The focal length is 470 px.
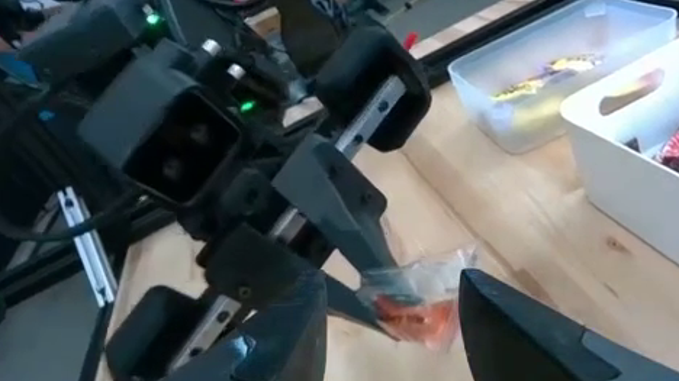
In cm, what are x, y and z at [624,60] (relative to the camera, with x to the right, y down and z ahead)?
(26.0, -11.9, 42.2)

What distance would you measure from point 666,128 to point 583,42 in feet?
0.64

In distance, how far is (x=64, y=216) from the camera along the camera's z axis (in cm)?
59.5

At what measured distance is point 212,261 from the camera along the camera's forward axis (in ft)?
0.62

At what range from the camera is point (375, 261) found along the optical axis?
0.552 ft

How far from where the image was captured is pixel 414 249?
16.07 inches

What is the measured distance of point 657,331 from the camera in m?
0.26

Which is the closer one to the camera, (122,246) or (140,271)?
(140,271)

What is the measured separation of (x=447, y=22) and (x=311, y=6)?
2.97 metres

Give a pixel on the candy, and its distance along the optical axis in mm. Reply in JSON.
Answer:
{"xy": [415, 313], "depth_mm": 136}

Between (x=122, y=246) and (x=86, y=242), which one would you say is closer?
(x=86, y=242)

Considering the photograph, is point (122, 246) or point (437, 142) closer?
point (437, 142)

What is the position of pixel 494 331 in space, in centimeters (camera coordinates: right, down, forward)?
(2.9, 2.6, 8.5)

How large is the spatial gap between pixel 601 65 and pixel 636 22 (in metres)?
0.08

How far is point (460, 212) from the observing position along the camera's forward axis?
1.381 ft

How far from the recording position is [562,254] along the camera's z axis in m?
0.34

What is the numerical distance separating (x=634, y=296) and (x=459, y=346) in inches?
4.58

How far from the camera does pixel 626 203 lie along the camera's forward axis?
31.3 cm
